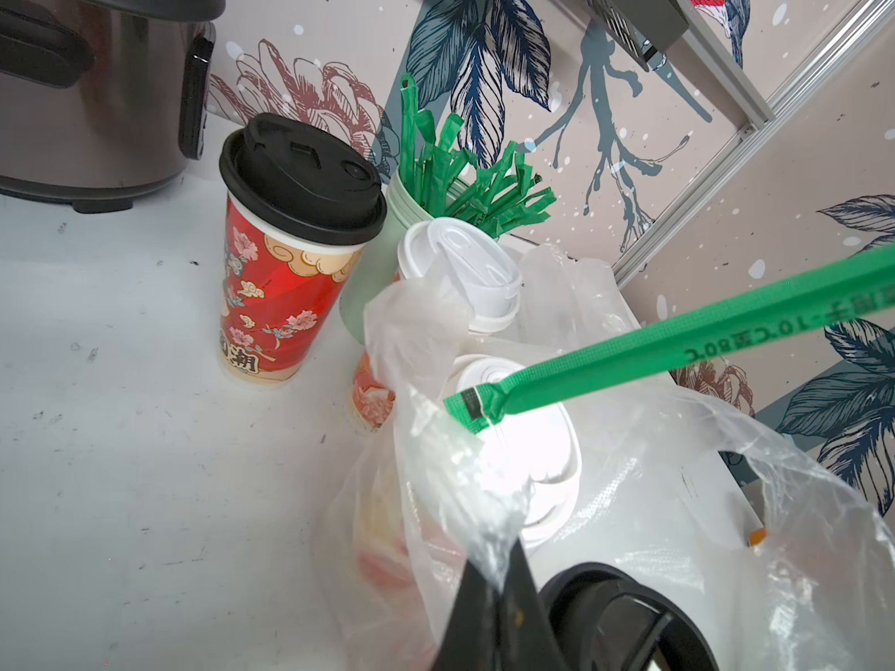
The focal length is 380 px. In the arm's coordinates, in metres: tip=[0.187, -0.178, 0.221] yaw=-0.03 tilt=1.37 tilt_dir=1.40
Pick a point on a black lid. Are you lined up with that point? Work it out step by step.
Black lid: pixel (295, 173)
Going straight down, the gripper lands: below the picture
Error right in the picture ≈ -0.101 m
Error up in the picture ≈ 0.155 m
Picture right, in the arm's axes = (cos(yaw), sin(yaw)) = (cos(-0.03), sin(-0.03)) = (1.000, -0.030)
Picture up, in the arm's axes = (-sin(yaw), cos(yaw)) = (0.030, 1.000)
Move = error right · picture right + error up · picture up = -0.101 · (1.000, -0.030) + 0.155 · (0.030, 1.000) = (-0.096, 0.158) m
New position = tip + move = (0.187, -0.178) + (-0.096, 0.158) = (0.091, -0.020) m
Distance to move = √((-0.096)² + 0.158²) = 0.185 m
Lined up (within 0.02 m)? 0.185 ≥ 0.02, so no
